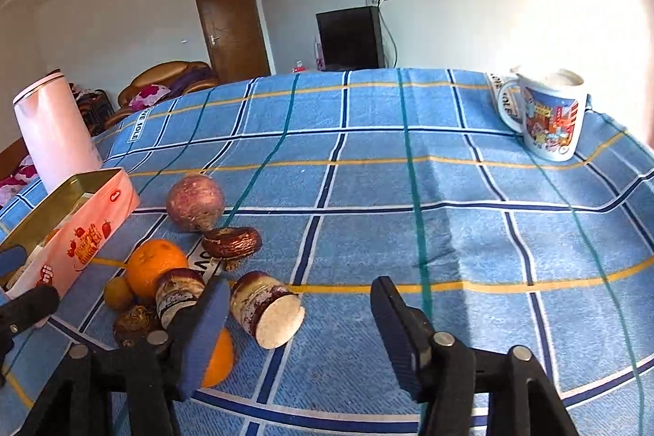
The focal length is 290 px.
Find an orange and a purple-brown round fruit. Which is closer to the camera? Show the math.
Orange: at (156, 257), depth ≈ 16.9 cm
Purple-brown round fruit: at (195, 202), depth ≈ 21.1 cm
Compare the depths: 16.9 < 21.1
Closer to the camera: orange
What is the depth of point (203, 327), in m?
0.081
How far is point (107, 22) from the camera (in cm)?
276.3
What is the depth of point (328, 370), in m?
0.126
